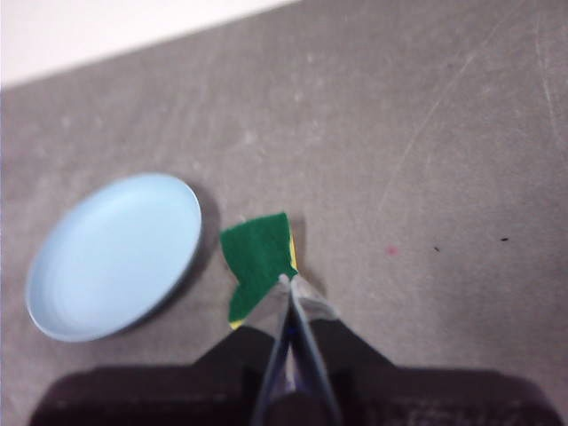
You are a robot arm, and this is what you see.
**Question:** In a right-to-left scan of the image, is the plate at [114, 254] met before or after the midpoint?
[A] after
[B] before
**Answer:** A

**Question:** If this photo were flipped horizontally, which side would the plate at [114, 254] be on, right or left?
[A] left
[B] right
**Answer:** B

